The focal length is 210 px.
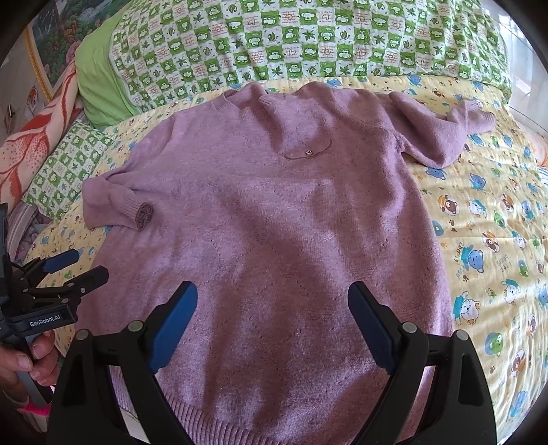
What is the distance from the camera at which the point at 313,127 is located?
230 mm

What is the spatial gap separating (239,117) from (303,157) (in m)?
0.150

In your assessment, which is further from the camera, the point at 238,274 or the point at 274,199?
the point at 274,199

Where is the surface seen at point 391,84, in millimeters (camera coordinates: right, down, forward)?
(207, -246, 259)

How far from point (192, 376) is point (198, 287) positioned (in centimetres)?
6.9

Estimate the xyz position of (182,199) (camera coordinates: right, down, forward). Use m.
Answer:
(-0.099, -0.030, 0.218)

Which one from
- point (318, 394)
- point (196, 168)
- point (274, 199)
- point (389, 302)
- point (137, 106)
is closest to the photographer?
point (318, 394)

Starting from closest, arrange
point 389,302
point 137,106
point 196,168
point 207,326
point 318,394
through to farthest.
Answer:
point 318,394 → point 389,302 → point 207,326 → point 196,168 → point 137,106

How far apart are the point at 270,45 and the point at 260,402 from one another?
55.5 centimetres

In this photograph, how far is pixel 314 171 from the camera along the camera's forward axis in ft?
0.634

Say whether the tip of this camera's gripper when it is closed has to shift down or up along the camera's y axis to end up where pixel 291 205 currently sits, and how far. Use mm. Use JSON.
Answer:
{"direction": "up", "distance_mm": 53}

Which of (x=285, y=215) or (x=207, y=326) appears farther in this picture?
(x=285, y=215)

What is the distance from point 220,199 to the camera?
0.651 feet

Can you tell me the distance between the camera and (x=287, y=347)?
0.358 feet

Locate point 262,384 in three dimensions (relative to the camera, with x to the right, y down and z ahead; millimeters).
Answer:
(-5, 93, 98)

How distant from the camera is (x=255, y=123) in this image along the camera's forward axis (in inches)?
10.69

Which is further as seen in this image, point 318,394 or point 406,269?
point 406,269

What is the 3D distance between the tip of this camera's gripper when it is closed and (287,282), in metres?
0.011

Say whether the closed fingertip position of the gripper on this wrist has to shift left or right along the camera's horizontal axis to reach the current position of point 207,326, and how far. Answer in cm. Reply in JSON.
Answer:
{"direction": "left", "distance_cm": 4.6}

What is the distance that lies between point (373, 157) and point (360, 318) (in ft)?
0.484

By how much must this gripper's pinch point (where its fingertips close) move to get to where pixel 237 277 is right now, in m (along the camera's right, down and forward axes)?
(-0.026, 0.001, 0.021)

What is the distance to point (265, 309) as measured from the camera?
0.129m

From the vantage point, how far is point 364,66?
28.4 centimetres

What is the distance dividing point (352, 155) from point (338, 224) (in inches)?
3.27

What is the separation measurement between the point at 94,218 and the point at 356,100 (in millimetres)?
442

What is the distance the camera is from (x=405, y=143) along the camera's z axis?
0.166 meters

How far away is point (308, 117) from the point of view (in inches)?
9.43
